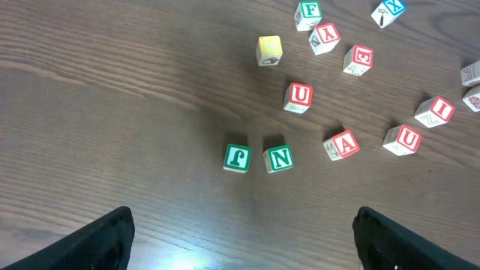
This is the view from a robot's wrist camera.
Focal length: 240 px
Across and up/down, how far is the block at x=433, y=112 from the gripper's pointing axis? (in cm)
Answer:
27.5 cm right, 5.0 cm down
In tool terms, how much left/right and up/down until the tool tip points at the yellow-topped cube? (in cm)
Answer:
3.9 cm right, 2.9 cm up
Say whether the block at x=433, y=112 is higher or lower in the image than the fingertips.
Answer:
higher
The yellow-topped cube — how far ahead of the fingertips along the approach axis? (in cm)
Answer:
roughly 29.3 cm
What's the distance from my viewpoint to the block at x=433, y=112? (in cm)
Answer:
roughly 34.5 cm
